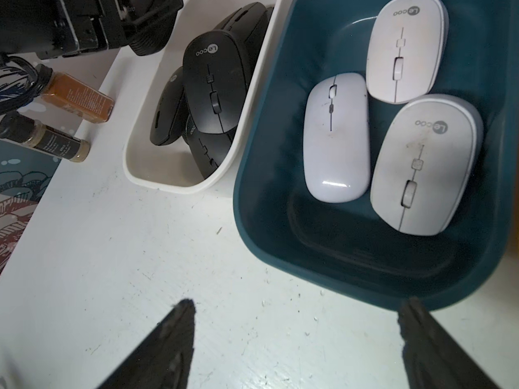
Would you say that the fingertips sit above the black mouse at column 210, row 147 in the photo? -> no
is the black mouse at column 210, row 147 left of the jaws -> yes
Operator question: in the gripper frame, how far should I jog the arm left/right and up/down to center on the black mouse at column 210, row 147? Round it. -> 8 centimeters to the left, 2 centimeters down
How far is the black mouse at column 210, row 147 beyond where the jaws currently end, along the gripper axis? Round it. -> 17 centimeters
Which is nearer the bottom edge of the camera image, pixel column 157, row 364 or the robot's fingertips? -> pixel column 157, row 364
